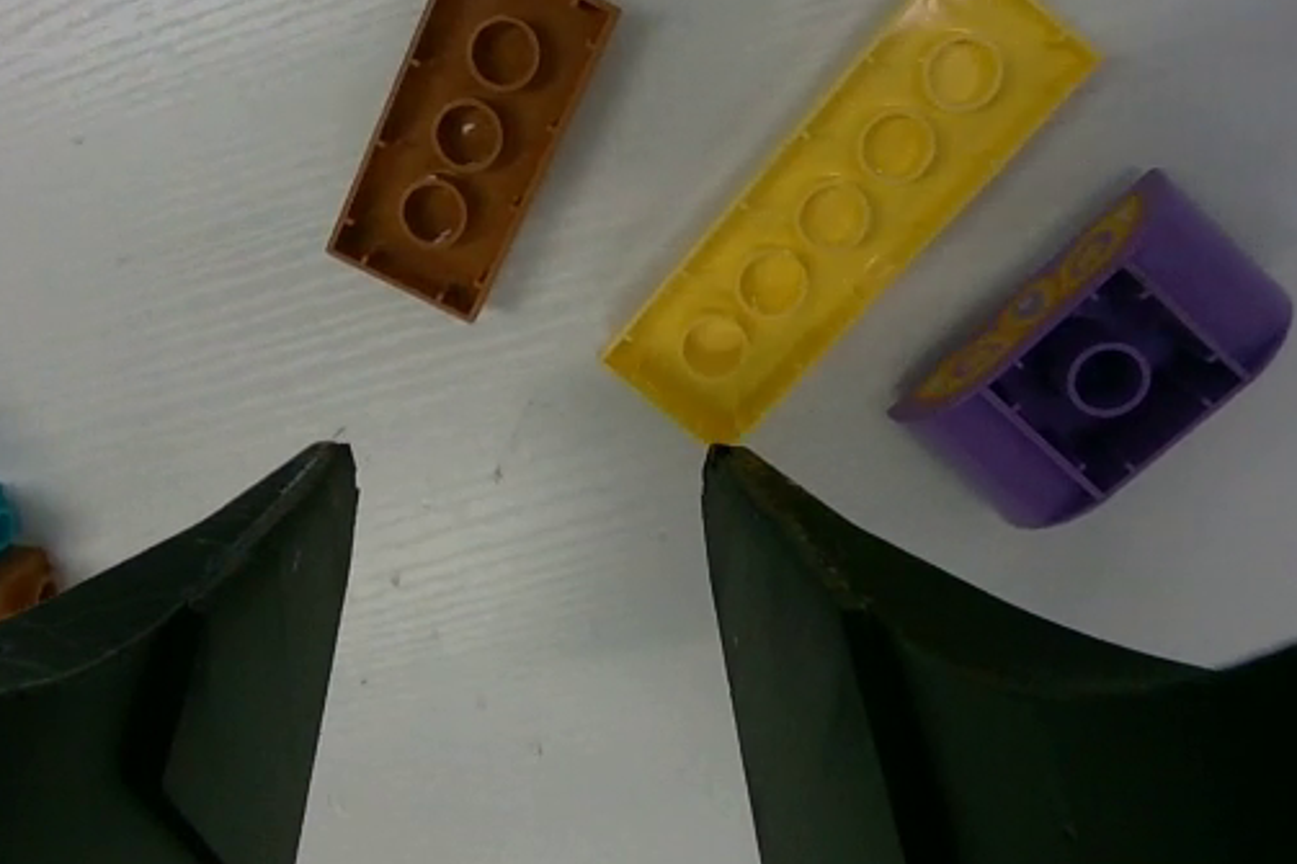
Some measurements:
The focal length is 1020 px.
The breadth of the purple brick is about 3.5 centimeters.
The purple brick sits 16.7 centimeters from the camera.
Taking depth into account, the purple brick at x=1148, y=318 and the brown lego at x=509, y=45 are 11.8 centimeters apart.
Physically, the purple brick is about 5.8 centimeters in length.
